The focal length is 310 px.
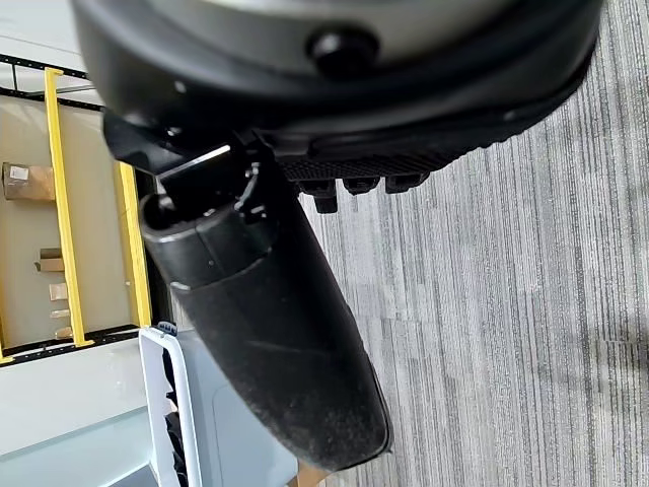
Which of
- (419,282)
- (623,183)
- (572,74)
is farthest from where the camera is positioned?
(419,282)

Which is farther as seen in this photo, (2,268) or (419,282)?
(2,268)

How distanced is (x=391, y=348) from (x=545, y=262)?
1.229 feet

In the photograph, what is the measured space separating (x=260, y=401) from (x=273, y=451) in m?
0.898

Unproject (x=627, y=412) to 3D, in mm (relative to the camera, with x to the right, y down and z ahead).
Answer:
(431, 225, 426)

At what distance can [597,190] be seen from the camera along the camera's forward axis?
1.401 ft

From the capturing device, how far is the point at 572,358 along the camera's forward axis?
46.8 centimetres

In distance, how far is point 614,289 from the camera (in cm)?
42.7

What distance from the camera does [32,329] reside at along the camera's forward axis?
1.650 m

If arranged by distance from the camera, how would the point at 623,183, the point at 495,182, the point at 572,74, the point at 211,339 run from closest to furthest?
the point at 572,74, the point at 211,339, the point at 623,183, the point at 495,182

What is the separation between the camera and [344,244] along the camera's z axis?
812 millimetres

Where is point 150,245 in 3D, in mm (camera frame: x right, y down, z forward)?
(-38, -2, 67)

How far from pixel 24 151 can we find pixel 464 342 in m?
2.490

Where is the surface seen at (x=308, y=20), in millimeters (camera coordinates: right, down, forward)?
(-2, -34, 44)

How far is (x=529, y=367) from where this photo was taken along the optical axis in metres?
0.514

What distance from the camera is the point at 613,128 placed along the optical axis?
40.8 cm

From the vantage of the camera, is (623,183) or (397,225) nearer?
(623,183)

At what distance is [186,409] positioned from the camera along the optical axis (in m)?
0.660

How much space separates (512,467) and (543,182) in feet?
1.642

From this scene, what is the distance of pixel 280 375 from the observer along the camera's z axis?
8.2cm

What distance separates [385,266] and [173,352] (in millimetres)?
509

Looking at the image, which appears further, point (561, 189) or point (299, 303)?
point (561, 189)

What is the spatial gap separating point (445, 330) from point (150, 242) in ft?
2.095
